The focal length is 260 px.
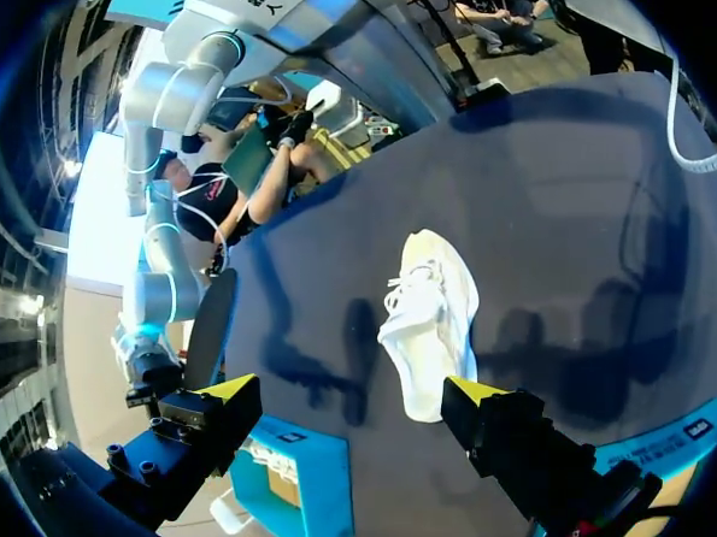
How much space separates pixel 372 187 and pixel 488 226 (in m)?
0.279

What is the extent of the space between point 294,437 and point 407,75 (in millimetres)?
1007

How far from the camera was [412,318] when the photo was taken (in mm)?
259

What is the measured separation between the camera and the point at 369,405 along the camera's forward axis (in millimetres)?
441

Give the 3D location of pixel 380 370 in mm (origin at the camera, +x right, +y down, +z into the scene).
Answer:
(41, 188, 445)

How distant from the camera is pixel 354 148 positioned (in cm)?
186.1

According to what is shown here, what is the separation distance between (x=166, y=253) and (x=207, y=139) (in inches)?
72.45

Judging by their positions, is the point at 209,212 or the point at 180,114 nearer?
the point at 180,114

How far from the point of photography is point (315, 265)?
0.626 meters

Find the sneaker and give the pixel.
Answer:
(429, 319)

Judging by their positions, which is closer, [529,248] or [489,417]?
[489,417]

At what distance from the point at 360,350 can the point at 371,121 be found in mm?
1173

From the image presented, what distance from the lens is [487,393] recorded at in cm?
7.8

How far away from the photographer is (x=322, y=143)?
2.123 meters

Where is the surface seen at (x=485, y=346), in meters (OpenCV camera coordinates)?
(0.192, 0.114, 0.338)

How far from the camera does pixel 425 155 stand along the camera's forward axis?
1.567 feet

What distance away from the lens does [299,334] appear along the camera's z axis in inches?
24.16

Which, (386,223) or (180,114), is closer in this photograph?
(180,114)
